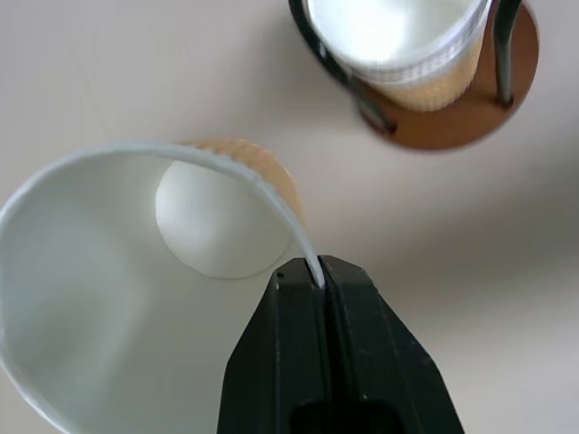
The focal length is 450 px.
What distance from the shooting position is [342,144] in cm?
30.4

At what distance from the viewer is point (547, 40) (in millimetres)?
260

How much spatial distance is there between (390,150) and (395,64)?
0.109m

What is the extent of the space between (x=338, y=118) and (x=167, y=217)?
176 millimetres

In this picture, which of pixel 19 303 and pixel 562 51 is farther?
pixel 562 51

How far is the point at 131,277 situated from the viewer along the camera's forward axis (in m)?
0.141

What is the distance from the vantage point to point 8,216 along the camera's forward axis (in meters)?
0.084

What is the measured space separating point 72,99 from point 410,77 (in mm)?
318

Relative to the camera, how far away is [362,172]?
300 millimetres

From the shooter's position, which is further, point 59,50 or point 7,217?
point 59,50

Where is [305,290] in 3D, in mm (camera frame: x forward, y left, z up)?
(74, -3, -12)

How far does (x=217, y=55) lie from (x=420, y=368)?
31.7 cm

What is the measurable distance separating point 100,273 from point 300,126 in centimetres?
21.3

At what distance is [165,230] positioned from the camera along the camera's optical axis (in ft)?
0.528

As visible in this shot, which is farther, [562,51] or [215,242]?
[562,51]

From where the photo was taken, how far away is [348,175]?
30.3cm

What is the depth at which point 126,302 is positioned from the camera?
5.32 inches

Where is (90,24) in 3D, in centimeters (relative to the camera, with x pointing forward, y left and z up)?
(38.7, 17.4, 16.9)

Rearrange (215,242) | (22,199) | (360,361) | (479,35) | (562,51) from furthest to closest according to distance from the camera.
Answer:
(562,51), (479,35), (215,242), (22,199), (360,361)

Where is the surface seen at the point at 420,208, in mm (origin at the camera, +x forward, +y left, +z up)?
(287, -82, 5)

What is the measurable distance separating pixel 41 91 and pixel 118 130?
10.4 cm

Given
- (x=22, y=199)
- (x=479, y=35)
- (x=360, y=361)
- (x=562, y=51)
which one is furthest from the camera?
(x=562, y=51)

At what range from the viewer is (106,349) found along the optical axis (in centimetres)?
11.4
